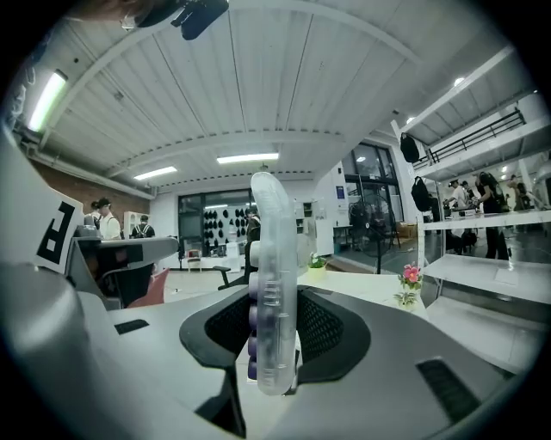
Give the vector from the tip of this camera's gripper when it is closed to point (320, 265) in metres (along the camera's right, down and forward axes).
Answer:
(0.285, 0.225, 0.678)

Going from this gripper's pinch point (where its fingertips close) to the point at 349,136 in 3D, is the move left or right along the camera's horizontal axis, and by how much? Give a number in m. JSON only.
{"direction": "right", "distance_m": 1.400}

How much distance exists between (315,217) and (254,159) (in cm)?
220.0

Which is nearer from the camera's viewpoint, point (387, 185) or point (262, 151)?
point (262, 151)

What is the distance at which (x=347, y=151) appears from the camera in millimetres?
2349

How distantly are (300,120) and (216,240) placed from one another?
3.864m

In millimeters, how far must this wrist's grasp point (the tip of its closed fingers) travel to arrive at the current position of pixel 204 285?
2973

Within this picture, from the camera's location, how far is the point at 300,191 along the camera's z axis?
4021 millimetres

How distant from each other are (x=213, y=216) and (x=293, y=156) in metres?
3.014

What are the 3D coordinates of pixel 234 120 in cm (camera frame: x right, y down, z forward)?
(-67.2, -160.2, 170.7)

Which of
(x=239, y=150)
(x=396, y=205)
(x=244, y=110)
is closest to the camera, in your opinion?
(x=244, y=110)

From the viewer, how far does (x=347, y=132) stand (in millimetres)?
2055

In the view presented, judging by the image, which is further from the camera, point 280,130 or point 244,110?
point 280,130

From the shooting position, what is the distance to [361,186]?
4512 mm

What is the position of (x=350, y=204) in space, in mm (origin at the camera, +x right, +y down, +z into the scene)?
(2572, -610, 4171)

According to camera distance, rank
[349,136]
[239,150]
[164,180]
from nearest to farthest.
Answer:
[349,136]
[239,150]
[164,180]

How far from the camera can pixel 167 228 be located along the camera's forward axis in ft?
11.713

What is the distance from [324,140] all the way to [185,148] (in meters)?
2.555

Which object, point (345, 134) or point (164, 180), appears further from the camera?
point (164, 180)

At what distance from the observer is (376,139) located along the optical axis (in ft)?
14.433

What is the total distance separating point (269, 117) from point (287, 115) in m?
0.273

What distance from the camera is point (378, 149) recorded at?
193.65 inches

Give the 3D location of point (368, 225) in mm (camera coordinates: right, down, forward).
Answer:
(1159, 51, 1464)

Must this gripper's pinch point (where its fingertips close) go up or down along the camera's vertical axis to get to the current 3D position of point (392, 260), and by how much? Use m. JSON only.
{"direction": "down", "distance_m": 0.721}

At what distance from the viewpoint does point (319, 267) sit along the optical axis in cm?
77.9

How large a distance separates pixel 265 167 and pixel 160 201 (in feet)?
12.961

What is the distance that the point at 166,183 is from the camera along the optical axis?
3403mm
